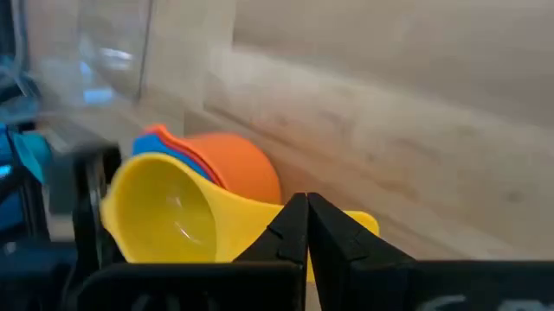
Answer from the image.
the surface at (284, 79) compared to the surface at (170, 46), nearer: the surface at (284, 79)
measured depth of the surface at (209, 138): 165mm
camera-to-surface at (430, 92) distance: 117mm
